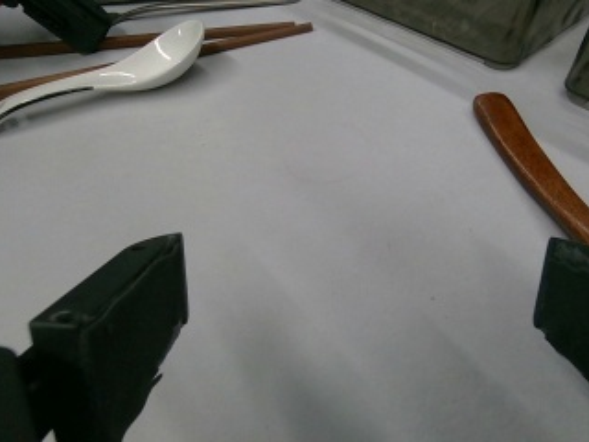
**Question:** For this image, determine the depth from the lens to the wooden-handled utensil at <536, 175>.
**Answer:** 14.6 centimetres or so.

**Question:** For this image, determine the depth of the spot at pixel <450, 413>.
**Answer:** 10.7 centimetres or so.

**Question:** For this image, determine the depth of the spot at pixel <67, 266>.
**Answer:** 16.2 centimetres or so.

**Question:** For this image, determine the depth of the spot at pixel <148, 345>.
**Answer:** 7.1 centimetres or so.

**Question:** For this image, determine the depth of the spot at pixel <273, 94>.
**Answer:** 21.1 centimetres or so.

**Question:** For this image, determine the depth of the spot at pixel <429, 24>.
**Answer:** 21.5 centimetres or so.

